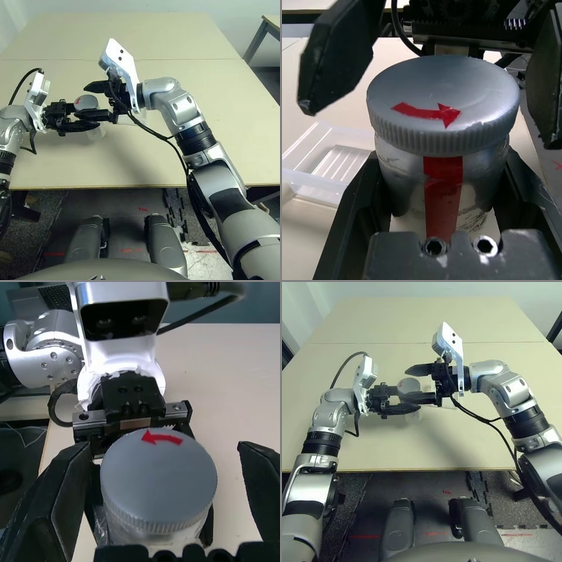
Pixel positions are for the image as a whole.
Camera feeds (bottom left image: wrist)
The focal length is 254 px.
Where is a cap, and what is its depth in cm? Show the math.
Pixel: (157, 474)
Edges: (101, 481), (216, 481)
Span in pixels = 216 - 101 = 115 px
Actual span: about 4.8 cm
Depth = focal length * actual span / span in pixels = 254 * 4.8 / 115 = 10.6 cm
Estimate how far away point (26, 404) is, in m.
1.15
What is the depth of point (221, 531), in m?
0.28
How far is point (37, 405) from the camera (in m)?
1.14
